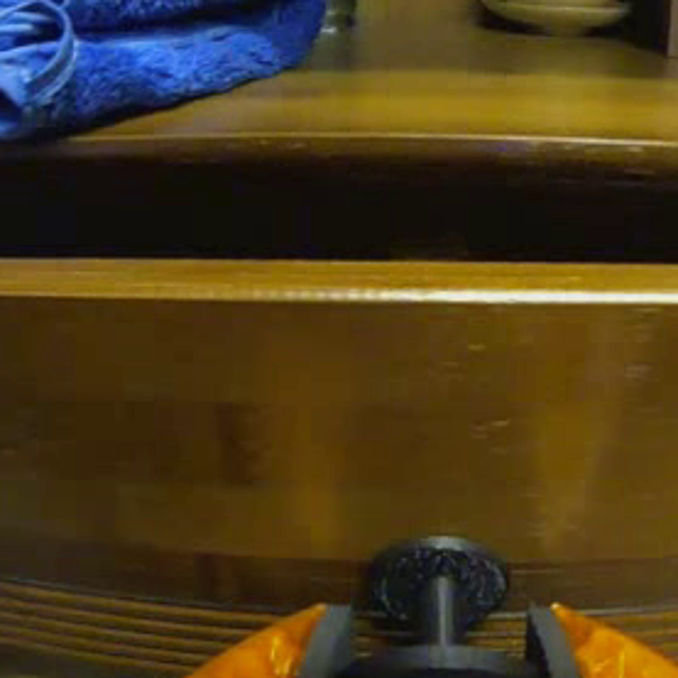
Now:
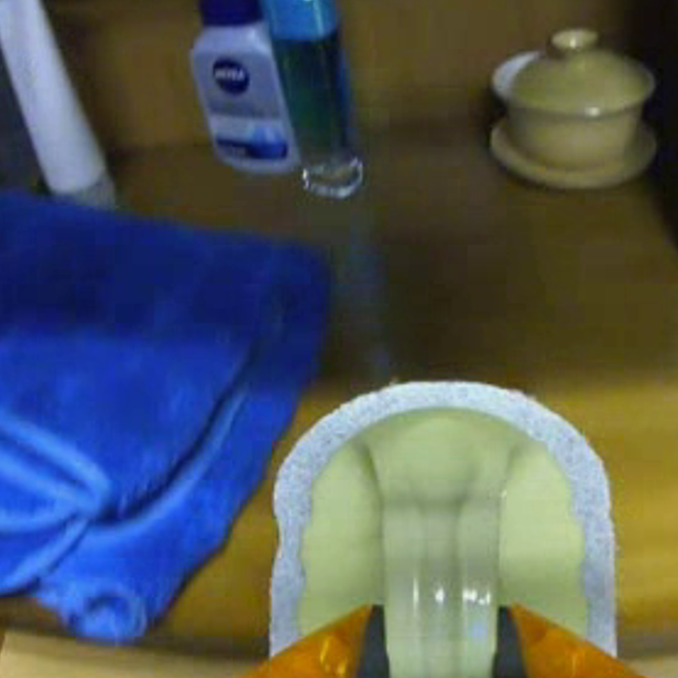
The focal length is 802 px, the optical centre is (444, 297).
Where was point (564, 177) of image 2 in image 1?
[549, 11]
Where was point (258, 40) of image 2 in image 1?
out of view
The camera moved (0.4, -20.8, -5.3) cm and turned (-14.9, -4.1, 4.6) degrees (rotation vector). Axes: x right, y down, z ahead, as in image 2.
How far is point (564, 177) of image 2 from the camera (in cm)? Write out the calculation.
Match in image 1: (549, 11)
Lens distortion: too large to triangulate
Depth by eye ~ 39.3 cm
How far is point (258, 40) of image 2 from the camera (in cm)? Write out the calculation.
Match in image 1: out of view, so can't triangulate
Depth by eye ~ 38.5 cm
